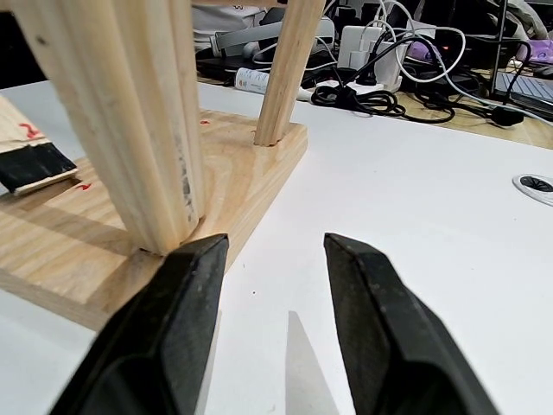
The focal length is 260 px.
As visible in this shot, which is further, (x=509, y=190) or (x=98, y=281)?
(x=509, y=190)

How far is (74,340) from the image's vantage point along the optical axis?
0.117 meters

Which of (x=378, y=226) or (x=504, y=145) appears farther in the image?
(x=504, y=145)

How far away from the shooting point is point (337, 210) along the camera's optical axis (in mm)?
201

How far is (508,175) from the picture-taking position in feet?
0.829

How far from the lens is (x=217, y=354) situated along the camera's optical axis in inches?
4.54

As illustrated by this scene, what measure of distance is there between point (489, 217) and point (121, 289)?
0.811 ft

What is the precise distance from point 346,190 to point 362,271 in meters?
0.166

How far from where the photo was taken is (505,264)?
16.3 cm

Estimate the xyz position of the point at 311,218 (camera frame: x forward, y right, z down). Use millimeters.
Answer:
(192, 26, -3)

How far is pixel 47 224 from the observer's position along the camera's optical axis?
0.447 ft

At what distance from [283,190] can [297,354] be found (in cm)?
13.6

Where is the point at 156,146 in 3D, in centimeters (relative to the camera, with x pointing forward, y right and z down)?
(8.4, -3.8, -2.4)

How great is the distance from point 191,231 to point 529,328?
0.176 m

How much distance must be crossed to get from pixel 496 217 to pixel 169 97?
9.35 inches

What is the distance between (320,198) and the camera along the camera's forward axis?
0.700ft

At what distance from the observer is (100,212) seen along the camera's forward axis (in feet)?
0.479

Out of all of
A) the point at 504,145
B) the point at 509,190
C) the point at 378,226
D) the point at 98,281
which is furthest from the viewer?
the point at 504,145

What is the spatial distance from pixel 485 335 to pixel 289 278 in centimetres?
9.9

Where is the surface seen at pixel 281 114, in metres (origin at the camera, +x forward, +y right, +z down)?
(0.215, 0.004, -0.089)

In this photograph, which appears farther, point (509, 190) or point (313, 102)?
point (313, 102)

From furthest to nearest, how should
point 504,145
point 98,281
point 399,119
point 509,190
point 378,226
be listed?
point 399,119, point 504,145, point 509,190, point 378,226, point 98,281

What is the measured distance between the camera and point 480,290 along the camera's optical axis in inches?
5.81
